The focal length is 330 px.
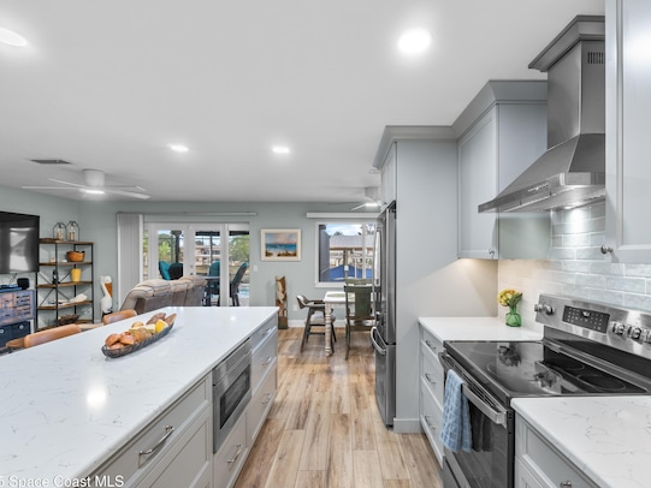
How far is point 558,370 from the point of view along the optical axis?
1417mm

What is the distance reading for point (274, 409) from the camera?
2.96 meters

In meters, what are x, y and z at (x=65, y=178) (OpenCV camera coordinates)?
(-3.30, -0.83, 4.41)

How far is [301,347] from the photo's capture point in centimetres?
473

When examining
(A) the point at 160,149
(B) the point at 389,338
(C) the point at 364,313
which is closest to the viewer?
(B) the point at 389,338

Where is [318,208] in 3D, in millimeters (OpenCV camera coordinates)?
(-118, -670, 6268)

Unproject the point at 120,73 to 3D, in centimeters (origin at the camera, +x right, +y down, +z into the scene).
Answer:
(-108, -90, 183)

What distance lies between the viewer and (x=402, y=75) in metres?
1.75

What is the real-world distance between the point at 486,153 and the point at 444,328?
3.81 feet

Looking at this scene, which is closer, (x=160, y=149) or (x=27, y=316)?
(x=160, y=149)

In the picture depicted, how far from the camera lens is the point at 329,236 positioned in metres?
6.38

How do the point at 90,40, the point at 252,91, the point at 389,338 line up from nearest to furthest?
the point at 90,40, the point at 252,91, the point at 389,338

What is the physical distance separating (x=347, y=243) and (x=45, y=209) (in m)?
5.16

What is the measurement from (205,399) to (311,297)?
4796 millimetres

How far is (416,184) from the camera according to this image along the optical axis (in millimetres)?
2486

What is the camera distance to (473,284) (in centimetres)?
249

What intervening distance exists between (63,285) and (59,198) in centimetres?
152

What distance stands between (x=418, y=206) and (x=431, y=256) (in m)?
0.40

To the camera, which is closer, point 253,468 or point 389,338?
point 253,468

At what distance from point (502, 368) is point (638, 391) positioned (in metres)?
0.46

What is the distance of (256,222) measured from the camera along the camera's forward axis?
20.9ft

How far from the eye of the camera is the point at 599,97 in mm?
1343
